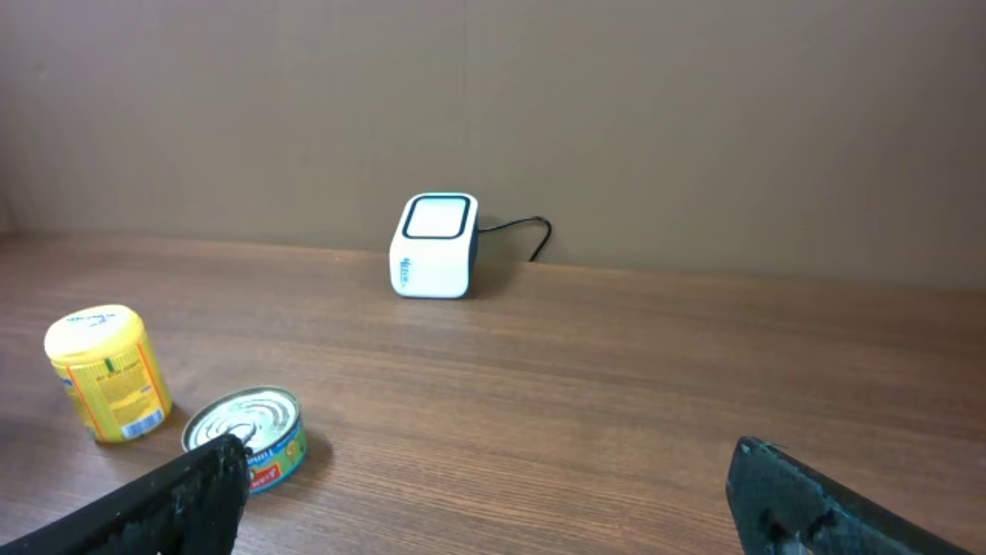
Question: Is a rightward move in the image the correct choice for getting from the tin can seen at column 254, row 415 to the yellow can seen at column 97, row 347?
Answer: No.

Question: Drag the tin can seen at column 254, row 415 horizontally toward the nearest side edge of the frame. Which of its sides is at the front, left or right?
Answer: Left.

Question: Relative to the gripper in the camera image, which side does the yellow can seen at column 97, row 347 leave unoccupied, right or left?
Answer: Right.

